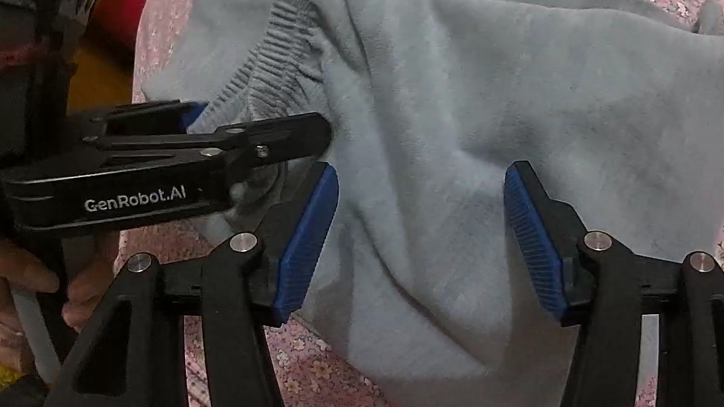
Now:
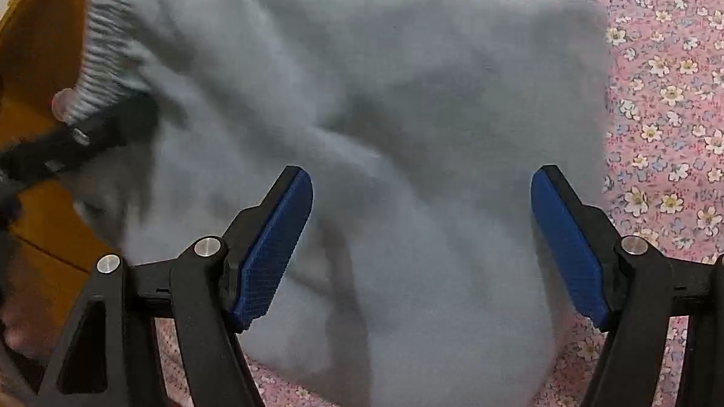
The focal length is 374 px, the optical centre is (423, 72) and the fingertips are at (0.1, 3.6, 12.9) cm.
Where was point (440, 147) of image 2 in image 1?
[575, 184]
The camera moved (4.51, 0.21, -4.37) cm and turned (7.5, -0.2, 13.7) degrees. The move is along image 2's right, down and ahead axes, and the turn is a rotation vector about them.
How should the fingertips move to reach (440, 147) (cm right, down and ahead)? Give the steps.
Same point in image 1: (575, 184)
Lens distortion: large, but it mostly cancels out here
Corrected for the turn = (575, 184) rotated by (-7.5, 0.2, -13.7) degrees = (612, 197)
Shift in x = 612 - 440 = 172 px
Pixels from centre = 612 - 423 = 189 px
Depth = (focal length × move right - pixels from centre × move ahead) / shift = (374 × 4.51 - 189 × (-4.37)) / 172 = (1686.74 - (-825.93)) / 172 = 2512.67 / 172 = 14.6 cm
Right of the camera = (x - centre x) × depth / focal length = (440 - 423) × 14.6 / 374 = 0.7 cm
Down from the camera = (y - centre y) × depth / focal length = (147 - 72) × 14.6 / 374 = 2.9 cm
From the fingertips = (right, down, depth) - fingertips = (0.7, 2.9, 14.6) - (0.1, 3.6, 12.9) = (0.6, -0.7, 1.7) cm
Between the fingers? no
